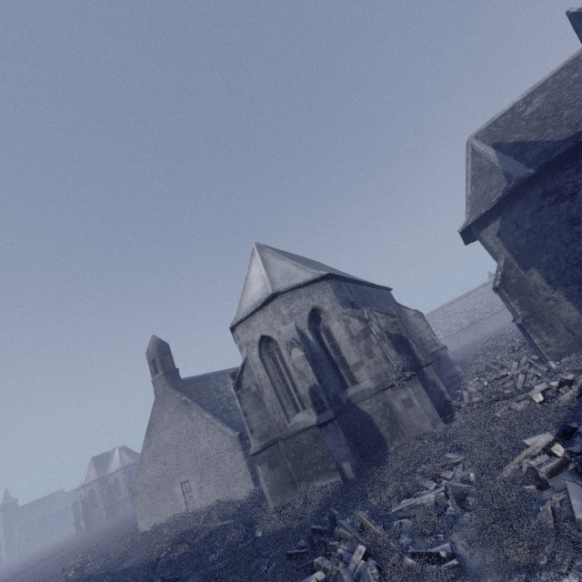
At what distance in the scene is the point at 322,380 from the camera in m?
11.3

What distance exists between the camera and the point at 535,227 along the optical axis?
40.4 ft

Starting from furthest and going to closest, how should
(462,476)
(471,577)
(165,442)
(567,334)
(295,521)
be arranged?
1. (165,442)
2. (567,334)
3. (295,521)
4. (462,476)
5. (471,577)

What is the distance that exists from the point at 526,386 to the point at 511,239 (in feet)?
23.3

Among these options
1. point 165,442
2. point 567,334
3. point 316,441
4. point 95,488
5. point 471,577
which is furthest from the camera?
point 95,488

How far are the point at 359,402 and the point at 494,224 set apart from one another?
1056 cm

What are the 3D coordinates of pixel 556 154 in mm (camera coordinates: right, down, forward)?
(10083, -5188, 11031)

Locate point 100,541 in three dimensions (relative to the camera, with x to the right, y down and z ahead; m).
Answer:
(-19.08, 25.09, 29.14)

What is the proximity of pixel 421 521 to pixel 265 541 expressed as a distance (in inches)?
183

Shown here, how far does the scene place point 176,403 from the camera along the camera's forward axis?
69.2ft

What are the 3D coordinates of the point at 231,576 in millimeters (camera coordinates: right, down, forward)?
(-1405, 6745, 6863)

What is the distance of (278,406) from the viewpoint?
12.1 meters

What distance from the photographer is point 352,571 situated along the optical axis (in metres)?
4.88

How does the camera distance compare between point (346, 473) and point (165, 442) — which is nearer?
point (346, 473)

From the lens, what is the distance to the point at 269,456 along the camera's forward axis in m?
11.3

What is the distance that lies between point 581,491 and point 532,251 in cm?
1150

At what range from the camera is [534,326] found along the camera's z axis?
1284cm

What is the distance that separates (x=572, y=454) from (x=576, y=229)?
9.97m

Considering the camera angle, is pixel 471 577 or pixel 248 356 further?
pixel 248 356

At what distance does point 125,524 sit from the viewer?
112 ft

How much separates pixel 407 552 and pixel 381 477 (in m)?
3.72

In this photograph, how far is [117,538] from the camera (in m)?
24.0

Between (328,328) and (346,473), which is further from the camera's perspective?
(328,328)
